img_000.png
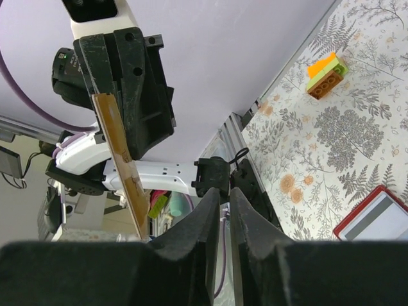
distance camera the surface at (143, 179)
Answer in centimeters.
approximately 59.1 cm
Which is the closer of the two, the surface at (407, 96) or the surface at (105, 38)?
the surface at (105, 38)
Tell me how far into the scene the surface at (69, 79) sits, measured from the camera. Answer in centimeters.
approximately 32.5 cm
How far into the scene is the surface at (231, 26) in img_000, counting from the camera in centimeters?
approximately 70.4 cm
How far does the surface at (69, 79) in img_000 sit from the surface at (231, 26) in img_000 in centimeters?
approximately 50.1 cm
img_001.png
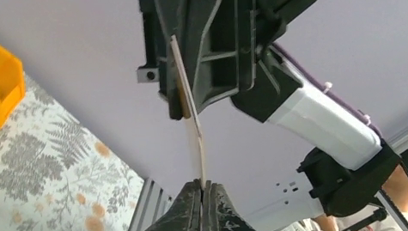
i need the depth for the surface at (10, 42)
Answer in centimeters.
approximately 77.7 cm
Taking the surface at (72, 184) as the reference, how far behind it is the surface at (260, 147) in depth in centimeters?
approximately 20.1 cm
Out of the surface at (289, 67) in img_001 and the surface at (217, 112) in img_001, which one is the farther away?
the surface at (217, 112) in img_001
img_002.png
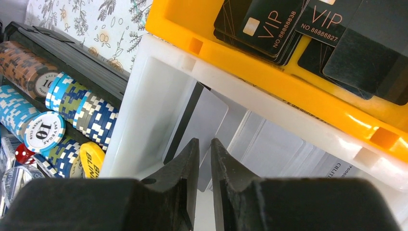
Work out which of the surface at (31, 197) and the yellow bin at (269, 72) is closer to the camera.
the surface at (31, 197)
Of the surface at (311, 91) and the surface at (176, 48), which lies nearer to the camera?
the surface at (311, 91)
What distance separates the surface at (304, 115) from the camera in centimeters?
approximately 8.9 cm
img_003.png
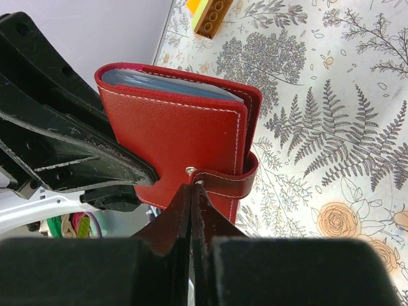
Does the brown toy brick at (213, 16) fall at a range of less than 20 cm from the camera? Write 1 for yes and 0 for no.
0
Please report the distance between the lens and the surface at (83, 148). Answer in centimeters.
approximately 16.2 cm
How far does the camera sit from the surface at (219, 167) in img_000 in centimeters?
approximately 57.0 cm
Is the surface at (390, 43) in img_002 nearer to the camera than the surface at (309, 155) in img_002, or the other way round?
the surface at (390, 43) in img_002
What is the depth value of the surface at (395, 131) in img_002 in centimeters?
approximately 7.7 cm
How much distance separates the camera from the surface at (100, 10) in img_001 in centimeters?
approximately 75.2 cm
